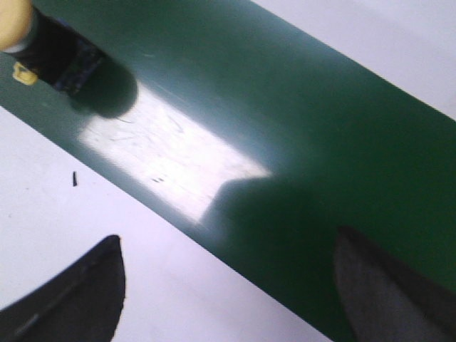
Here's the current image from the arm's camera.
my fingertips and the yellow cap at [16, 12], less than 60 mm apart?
no
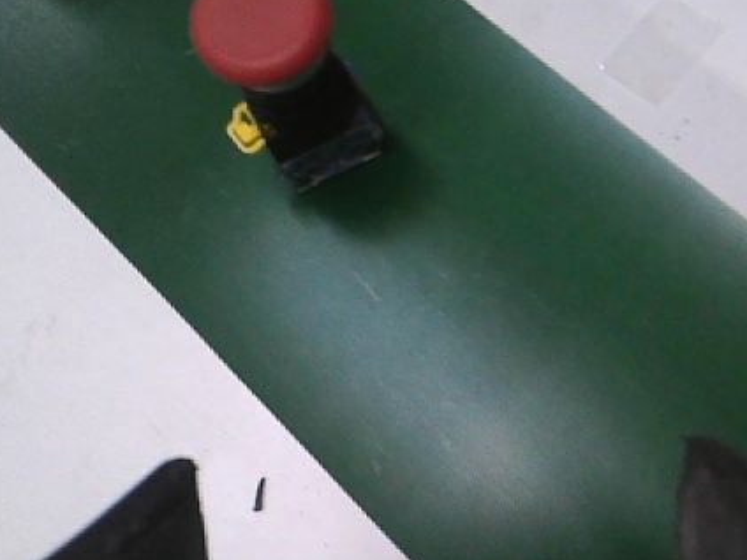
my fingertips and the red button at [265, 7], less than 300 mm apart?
yes
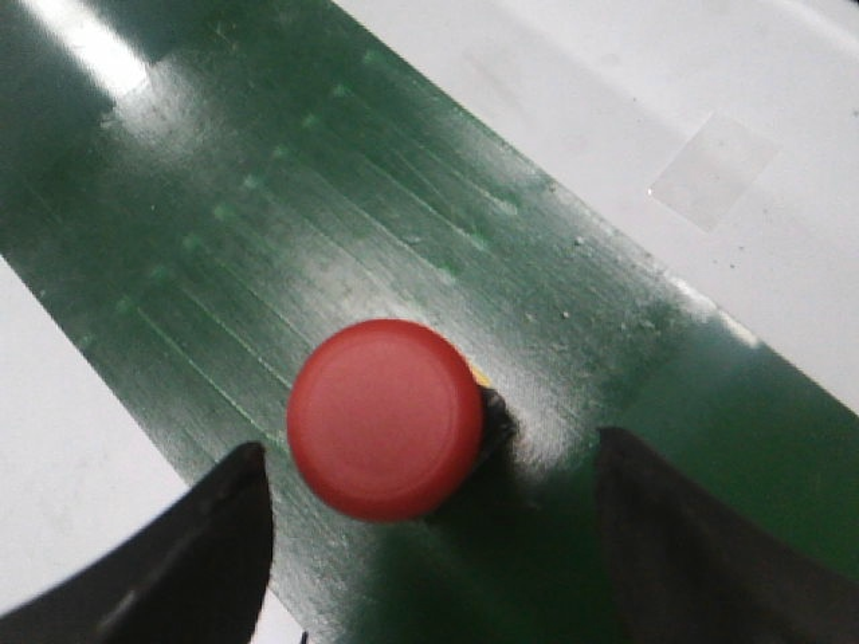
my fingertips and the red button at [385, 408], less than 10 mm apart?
no
